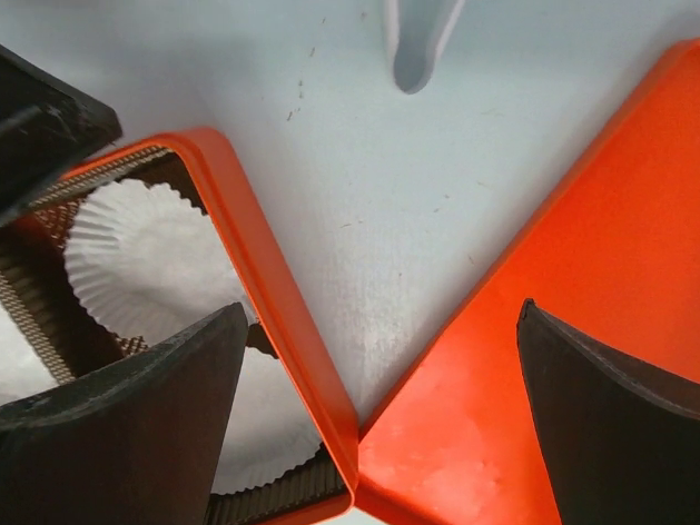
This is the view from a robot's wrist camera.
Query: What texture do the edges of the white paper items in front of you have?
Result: Their edges are pleated, with fine ridges all the way around.
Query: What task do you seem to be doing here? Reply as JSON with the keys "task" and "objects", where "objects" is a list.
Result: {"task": "handling an open container of paper liners", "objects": ["orange-rimmed container", "white paper liners", "flat orange piece"]}
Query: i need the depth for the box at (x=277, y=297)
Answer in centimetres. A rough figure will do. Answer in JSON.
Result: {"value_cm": 22}
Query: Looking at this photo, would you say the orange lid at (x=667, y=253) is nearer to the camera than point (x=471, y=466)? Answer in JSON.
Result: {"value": true}
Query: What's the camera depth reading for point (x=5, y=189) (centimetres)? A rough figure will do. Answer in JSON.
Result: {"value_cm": 16}
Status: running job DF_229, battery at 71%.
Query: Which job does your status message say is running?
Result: The status message says job DF_229 is running.
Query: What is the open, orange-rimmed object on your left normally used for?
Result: Holding or storing small items
